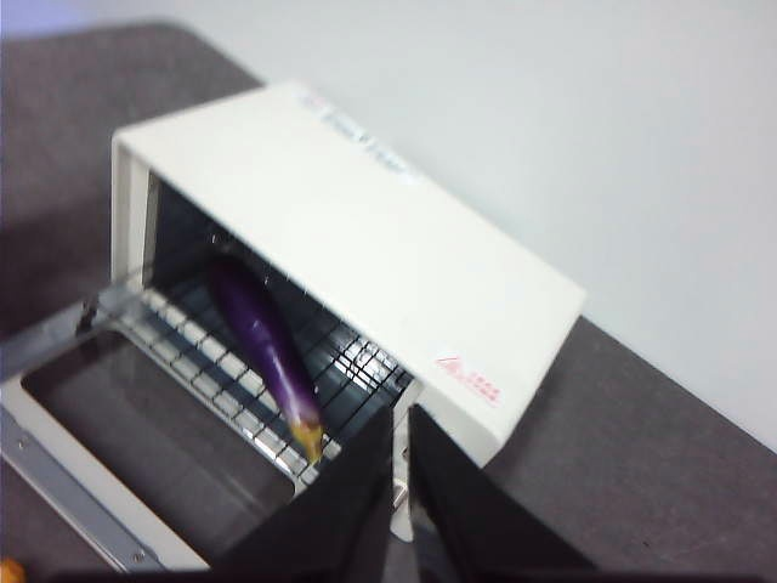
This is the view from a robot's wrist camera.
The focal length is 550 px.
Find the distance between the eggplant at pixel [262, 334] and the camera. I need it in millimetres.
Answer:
around 466 millimetres
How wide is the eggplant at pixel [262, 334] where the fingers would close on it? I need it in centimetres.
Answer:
around 4 centimetres
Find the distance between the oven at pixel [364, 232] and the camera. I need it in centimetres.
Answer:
around 44 centimetres
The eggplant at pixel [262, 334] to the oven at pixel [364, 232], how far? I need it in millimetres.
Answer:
around 125 millimetres
